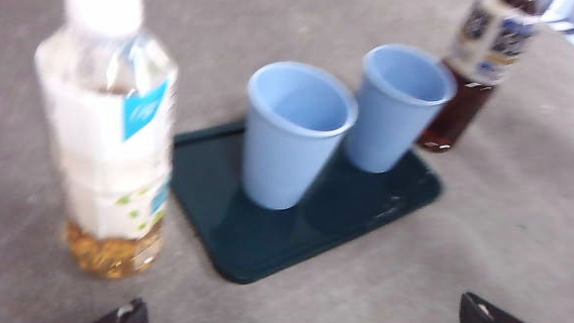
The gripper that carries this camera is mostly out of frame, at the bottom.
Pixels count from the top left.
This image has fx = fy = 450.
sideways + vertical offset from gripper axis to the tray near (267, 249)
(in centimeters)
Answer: Left 3.3 cm and down 10.1 cm.
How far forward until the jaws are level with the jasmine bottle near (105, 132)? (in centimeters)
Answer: 11.0 cm.
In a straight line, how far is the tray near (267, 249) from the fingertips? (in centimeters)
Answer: 25.9 cm.
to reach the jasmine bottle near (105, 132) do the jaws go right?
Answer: No.
